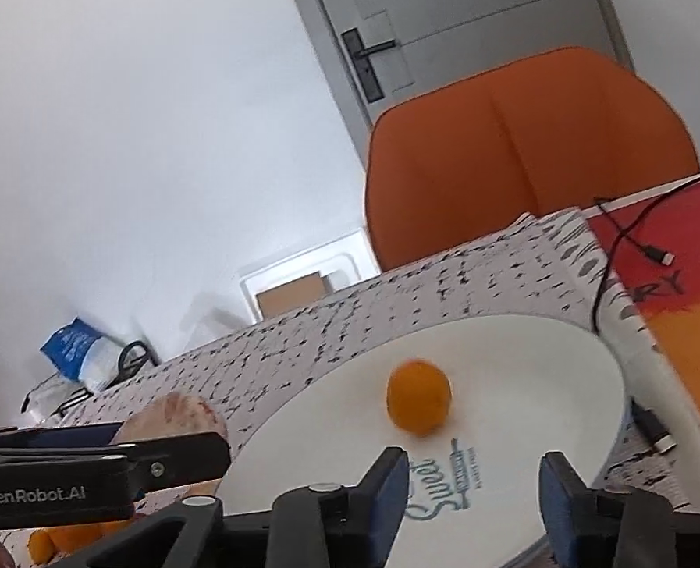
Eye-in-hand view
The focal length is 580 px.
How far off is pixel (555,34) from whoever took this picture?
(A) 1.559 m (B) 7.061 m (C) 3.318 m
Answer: A
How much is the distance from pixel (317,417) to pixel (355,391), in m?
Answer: 0.027 m.
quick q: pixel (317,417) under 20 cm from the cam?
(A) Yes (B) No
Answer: B
